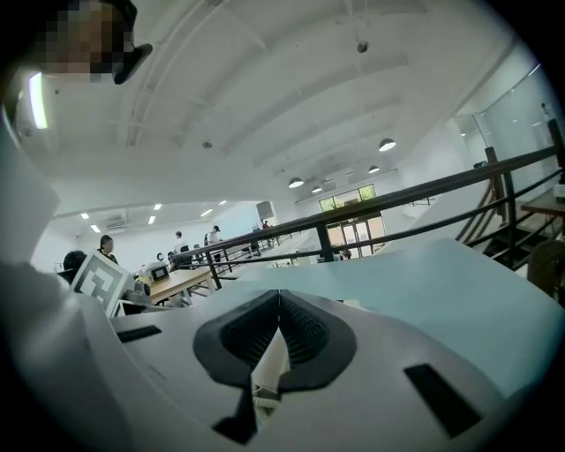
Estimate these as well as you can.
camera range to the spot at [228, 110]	94.4 inches
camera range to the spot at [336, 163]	226.8 inches
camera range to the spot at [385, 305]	10.8 inches
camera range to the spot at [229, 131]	120.9 inches
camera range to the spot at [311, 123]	137.2 inches
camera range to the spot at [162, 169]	98.9 inches
